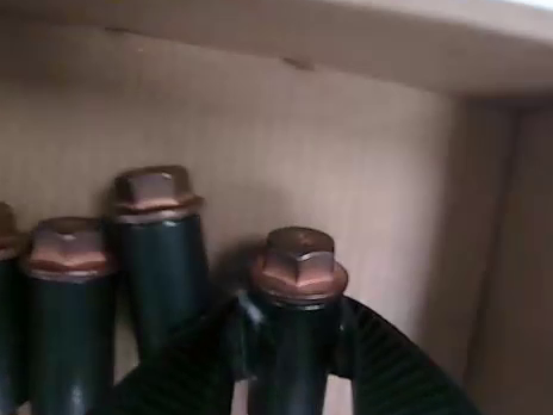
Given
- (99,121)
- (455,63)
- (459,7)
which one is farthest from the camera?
(99,121)

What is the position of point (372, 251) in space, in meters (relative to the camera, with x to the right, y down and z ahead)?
(0.022, 0.010, 0.124)

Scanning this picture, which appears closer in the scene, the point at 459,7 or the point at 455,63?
the point at 459,7

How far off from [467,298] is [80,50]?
0.335ft

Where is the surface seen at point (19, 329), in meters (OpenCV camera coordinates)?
(-0.051, 0.025, 0.110)

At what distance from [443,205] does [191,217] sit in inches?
2.26

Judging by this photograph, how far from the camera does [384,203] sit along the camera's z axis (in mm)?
123

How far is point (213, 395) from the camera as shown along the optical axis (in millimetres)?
96

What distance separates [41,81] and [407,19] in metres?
0.078

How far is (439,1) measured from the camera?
0.074 meters

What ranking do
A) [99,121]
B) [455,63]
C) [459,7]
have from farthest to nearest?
1. [99,121]
2. [455,63]
3. [459,7]

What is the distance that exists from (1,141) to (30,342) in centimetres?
4.2

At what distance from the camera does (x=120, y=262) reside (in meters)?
0.114

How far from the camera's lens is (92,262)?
107mm

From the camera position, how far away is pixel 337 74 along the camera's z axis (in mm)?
119

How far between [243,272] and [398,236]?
3.7 centimetres

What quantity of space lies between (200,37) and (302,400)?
0.250ft

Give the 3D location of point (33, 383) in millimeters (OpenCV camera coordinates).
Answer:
(-49, 35, 110)

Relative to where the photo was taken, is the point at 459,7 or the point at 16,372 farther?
the point at 16,372

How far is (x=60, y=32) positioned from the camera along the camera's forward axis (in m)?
0.115

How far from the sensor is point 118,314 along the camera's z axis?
0.124 m

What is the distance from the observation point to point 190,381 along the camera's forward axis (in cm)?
9.8

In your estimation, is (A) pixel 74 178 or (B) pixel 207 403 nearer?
(B) pixel 207 403
